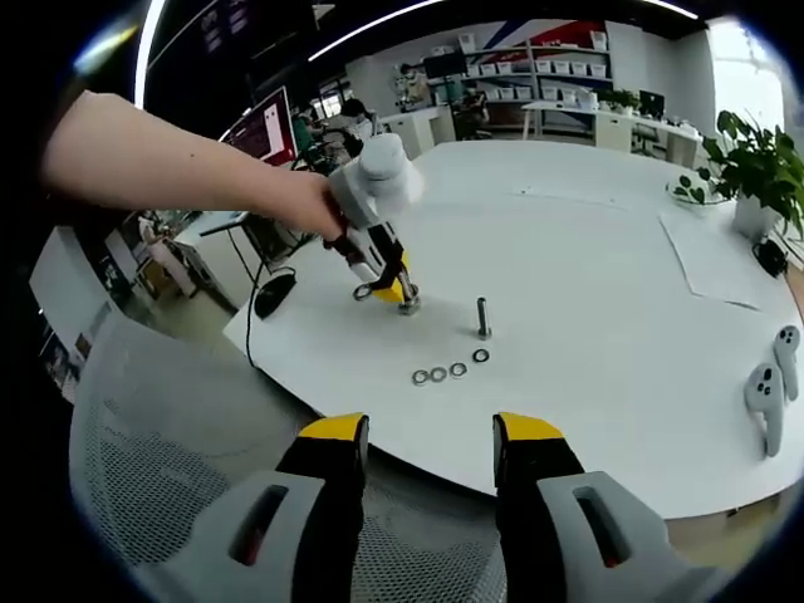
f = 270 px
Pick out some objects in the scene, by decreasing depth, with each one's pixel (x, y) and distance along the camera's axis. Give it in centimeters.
1. computer monitor: [265, 133], 57.9 cm
2. black computer mouse: [270, 295], 47.6 cm
3. metal bolt: [484, 332], 30.8 cm
4. metal washer: [420, 377], 29.6 cm
5. metal washer: [436, 374], 29.5 cm
6. metal washer: [457, 369], 29.2 cm

